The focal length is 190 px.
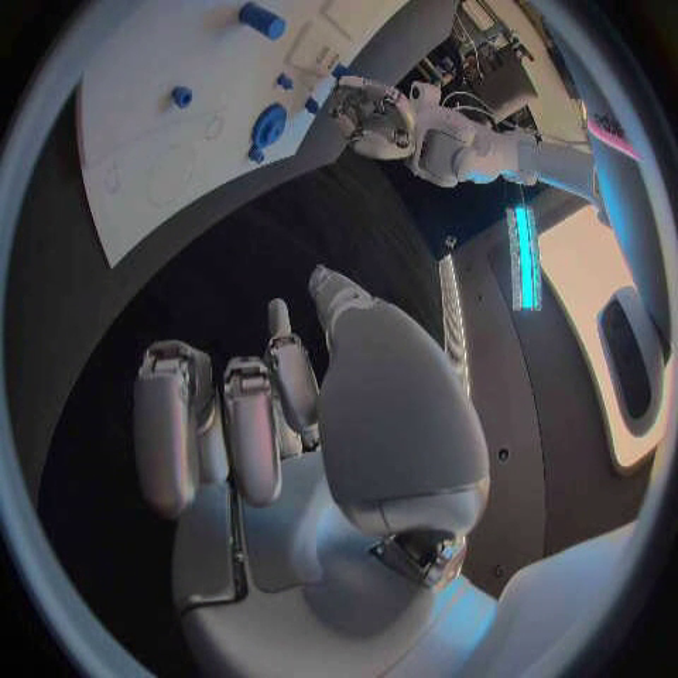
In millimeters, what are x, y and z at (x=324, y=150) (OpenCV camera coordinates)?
(-30, -491, 504)

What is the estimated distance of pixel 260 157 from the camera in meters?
0.237

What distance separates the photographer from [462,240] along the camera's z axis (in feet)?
8.726

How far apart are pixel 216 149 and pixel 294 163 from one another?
315 mm

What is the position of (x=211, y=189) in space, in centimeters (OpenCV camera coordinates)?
(-18.0, -17.6, 21.4)

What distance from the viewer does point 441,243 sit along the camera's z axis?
2.847m

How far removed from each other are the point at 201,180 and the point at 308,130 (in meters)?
0.282

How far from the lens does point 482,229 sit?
2.382 meters

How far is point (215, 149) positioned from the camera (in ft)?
0.537

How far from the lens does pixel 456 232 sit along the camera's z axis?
8.612ft

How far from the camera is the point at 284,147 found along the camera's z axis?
0.997 ft

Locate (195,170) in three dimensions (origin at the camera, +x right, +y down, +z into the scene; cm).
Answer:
(-16.8, -16.5, 16.1)

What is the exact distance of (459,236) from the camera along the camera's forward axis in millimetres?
2644

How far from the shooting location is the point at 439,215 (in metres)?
2.584
